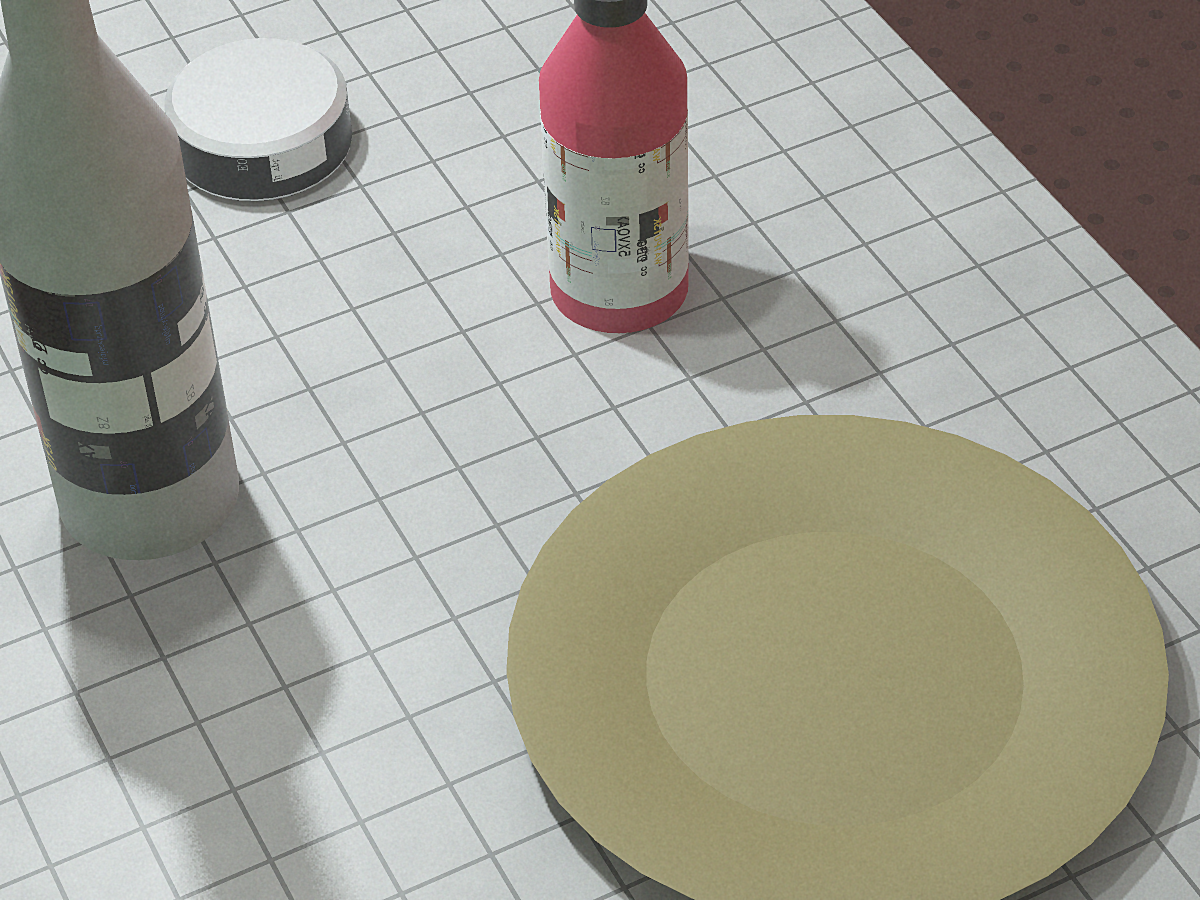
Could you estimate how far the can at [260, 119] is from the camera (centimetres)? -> 129.2 centimetres.
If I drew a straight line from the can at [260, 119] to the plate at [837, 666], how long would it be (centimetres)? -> 39.3 centimetres.
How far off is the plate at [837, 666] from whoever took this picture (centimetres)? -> 110.2 centimetres.
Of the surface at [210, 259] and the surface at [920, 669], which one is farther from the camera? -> The surface at [210, 259].
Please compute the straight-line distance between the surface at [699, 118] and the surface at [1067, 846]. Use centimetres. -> 45.2 centimetres.
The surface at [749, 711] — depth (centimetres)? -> 108.8 centimetres.
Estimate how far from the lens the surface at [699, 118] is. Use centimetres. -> 133.9 centimetres.
